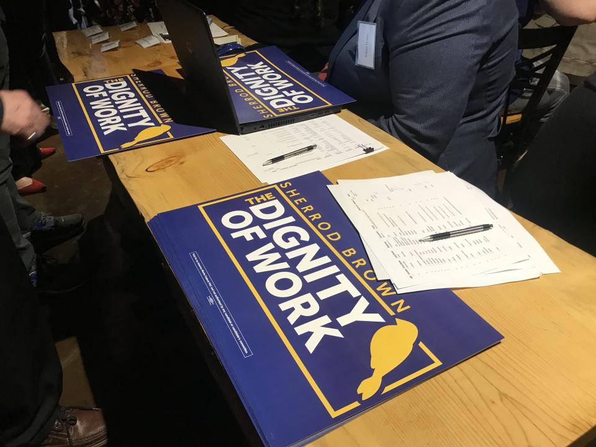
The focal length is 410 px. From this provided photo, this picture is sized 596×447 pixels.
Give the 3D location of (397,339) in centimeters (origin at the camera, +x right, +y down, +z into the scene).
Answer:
(13, 15, 55)

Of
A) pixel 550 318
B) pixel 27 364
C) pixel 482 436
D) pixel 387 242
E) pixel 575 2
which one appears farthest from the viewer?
pixel 575 2

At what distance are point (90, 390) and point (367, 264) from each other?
111 centimetres

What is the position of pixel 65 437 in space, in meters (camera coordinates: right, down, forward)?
(-0.64, 0.59, 1.12)

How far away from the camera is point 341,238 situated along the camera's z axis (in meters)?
0.71

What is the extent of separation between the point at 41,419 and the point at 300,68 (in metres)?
1.20

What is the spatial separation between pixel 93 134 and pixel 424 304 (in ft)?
2.76

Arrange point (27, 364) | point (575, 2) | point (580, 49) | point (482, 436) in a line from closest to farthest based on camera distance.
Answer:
point (482, 436), point (27, 364), point (575, 2), point (580, 49)

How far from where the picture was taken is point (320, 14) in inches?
84.0

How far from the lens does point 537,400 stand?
1.61 ft

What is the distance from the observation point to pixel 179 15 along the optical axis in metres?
1.02

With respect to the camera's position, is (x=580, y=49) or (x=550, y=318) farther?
(x=580, y=49)

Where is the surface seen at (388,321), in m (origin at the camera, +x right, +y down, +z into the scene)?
(0.13, 0.14, 0.57)

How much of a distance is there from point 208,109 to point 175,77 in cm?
28

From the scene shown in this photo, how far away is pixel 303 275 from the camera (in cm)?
64

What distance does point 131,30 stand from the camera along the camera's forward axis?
1.72 m

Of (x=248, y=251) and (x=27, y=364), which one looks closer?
(x=248, y=251)

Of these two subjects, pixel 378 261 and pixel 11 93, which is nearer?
pixel 378 261

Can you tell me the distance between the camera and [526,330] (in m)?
0.57

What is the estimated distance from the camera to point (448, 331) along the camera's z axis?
56 centimetres

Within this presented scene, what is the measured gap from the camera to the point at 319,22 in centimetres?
215

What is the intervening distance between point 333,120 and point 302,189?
347mm

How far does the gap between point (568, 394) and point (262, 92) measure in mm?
993
